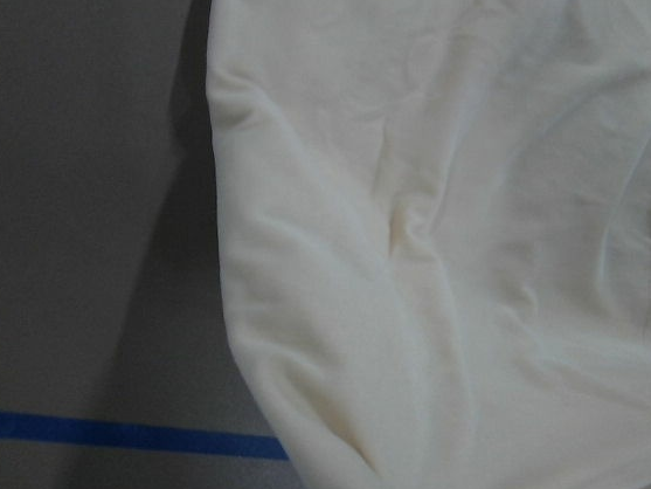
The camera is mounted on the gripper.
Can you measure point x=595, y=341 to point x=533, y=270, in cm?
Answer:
Roughly 6.3 cm in a straight line.
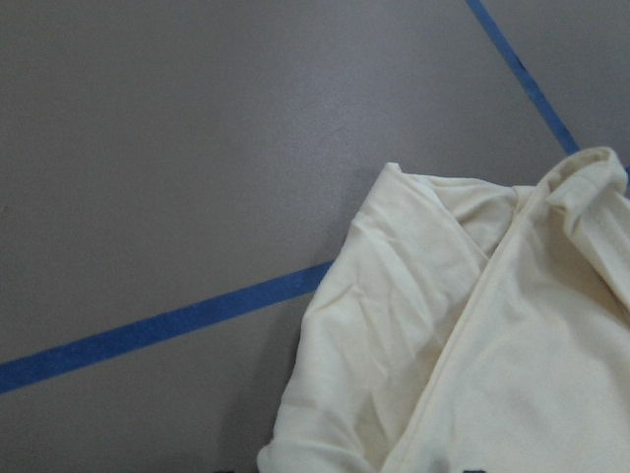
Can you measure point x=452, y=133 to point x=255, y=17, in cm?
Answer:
Roughly 11.8 cm in a straight line.
